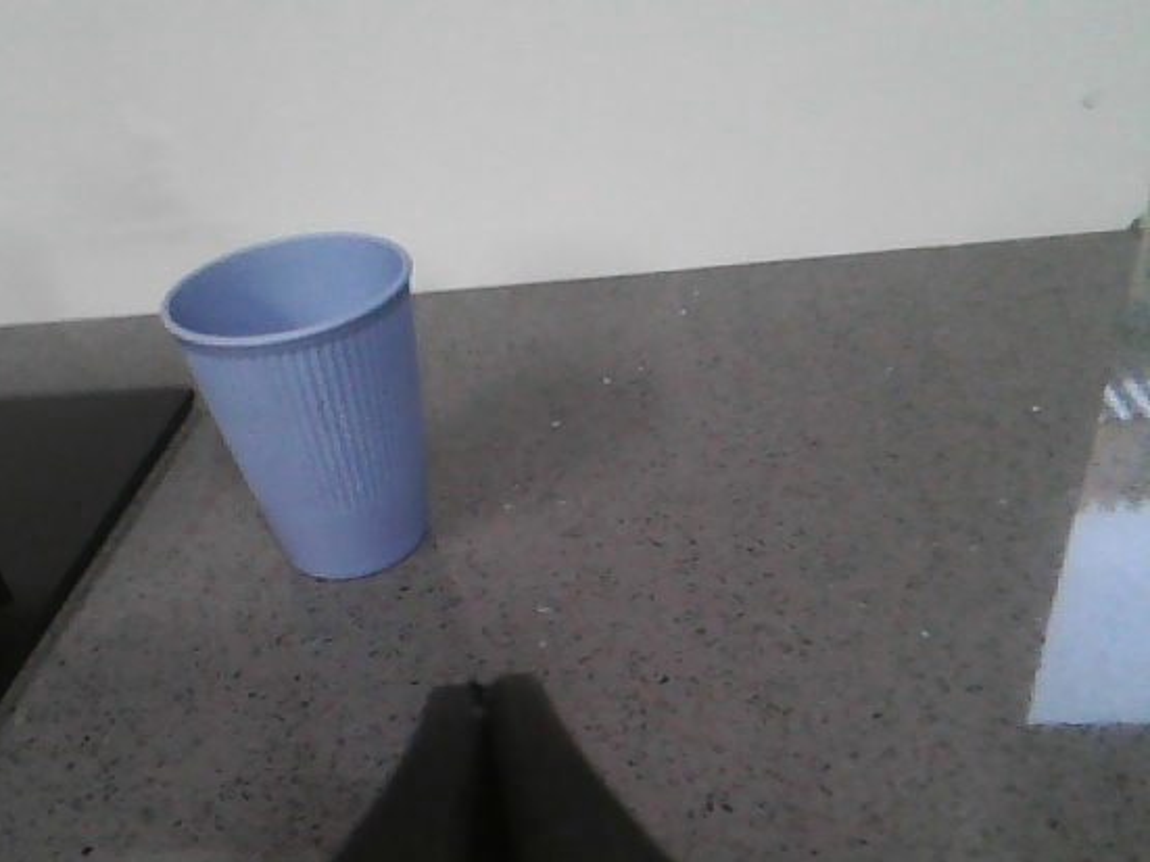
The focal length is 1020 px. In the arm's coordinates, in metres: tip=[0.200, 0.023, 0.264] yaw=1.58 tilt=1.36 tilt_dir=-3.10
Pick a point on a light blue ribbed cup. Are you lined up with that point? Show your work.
Light blue ribbed cup: at (330, 374)
Where the gripper would land if it went straight down: below the picture
Offset right in the picture ≈ -0.053 m
Offset up in the picture ≈ 0.198 m
Picture right, in the arm's axes = (cos(yaw), sin(yaw)) = (cos(1.58), sin(1.58)) = (-0.009, 1.000)
Picture up, in the arm's axes = (-sin(yaw), cos(yaw)) = (-1.000, -0.009)
Move = offset right · picture right + offset up · picture up = -0.053 · (-0.009, 1.000) + 0.198 · (-1.000, -0.009) = (-0.198, -0.055) m
Target = tip + move = (0.200, 0.023) + (-0.198, -0.055) = (0.002, -0.032) m
Length of the move = √((-0.198)² + (-0.055)²) = 0.205 m
Lined up (within 0.02 m)? 0.205 ≥ 0.02, so no
